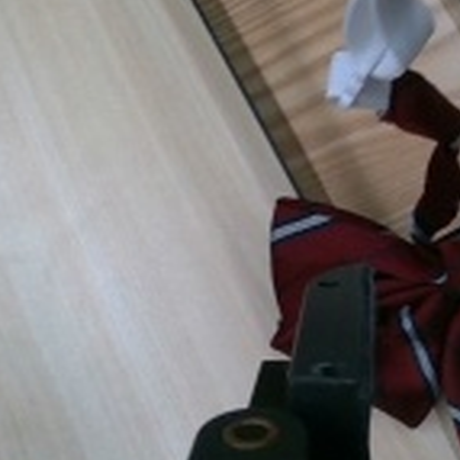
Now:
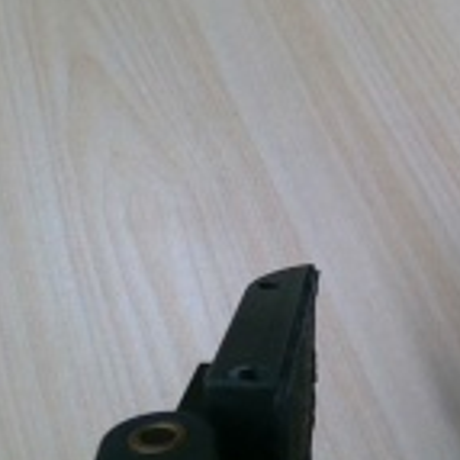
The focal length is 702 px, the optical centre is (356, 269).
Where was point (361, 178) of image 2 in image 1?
[119, 406]
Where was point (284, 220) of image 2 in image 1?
[70, 432]
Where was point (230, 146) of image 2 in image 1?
[32, 377]
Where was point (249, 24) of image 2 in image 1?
[43, 285]
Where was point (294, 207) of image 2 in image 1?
[76, 423]
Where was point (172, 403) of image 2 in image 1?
out of view
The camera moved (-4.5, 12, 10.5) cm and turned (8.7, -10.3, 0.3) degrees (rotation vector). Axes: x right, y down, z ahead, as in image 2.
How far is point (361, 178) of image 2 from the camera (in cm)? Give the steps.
Same point in image 1: (119, 406)
Lens distortion: small
Without the rotation = (119, 406) rotated by (-8.7, 10.3, -0.3) degrees = (247, 513)
Parallax in y = 513 - 178 = 335 px
Pixels from centre = 513 - 269 = 244 px
Depth = (focal length * move down - pixels from centre * move ahead) / parallax = (702 * 12 - 244 * 10.5) / 335 = (8424 - 2562) / 335 = 5862 / 335 = 17.5 cm
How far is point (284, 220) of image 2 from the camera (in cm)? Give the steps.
Same point in image 1: (70, 432)
Lens distortion: small
Without the rotation = (70, 432) rotated by (-8.7, 10.3, -0.3) degrees = (200, 538)
Parallax in y = 538 - 220 = 318 px
Pixels from centre = 538 - 269 = 269 px
Depth = (focal length * move down - pixels from centre * move ahead) / parallax = (702 * 12 - 269 * 10.5) / 318 = (8424 - 2824.5) / 318 = 5599.5 / 318 = 17.6 cm
